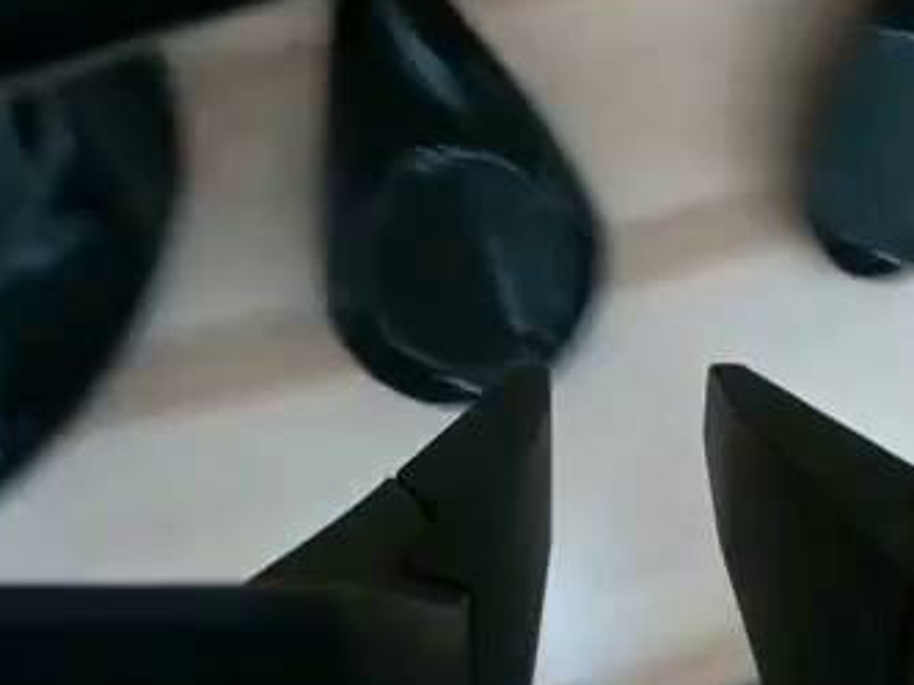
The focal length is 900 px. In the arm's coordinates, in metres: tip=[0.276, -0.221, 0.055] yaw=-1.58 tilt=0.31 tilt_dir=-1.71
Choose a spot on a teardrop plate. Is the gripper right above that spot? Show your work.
Teardrop plate: at (452, 248)
Where the gripper would land: (510, 244)
Gap right in the picture ≈ -0.010 m
Gap up in the picture ≈ 0.000 m
Picture right, in the arm's axes = (cos(yaw), sin(yaw)) = (cos(-1.58), sin(-1.58)) = (-0.009, -1.000)
Picture up, in the arm's axes = (-sin(yaw), cos(yaw)) = (1.000, -0.009)
Move = gap right * picture right + gap up * picture up = -0.010 * (-0.009, -1.000) + 0.000 * (1.000, -0.009) = (0.000, 0.010) m
Goal = tip + move = (0.276, -0.221) + (0.000, 0.010) = (0.276, -0.211) m
Length of the move = sqrt(0.000^2 + 0.010^2) = 0.010 m
Lined up (within 0.02 m)? 0.010 < 0.02, so yes
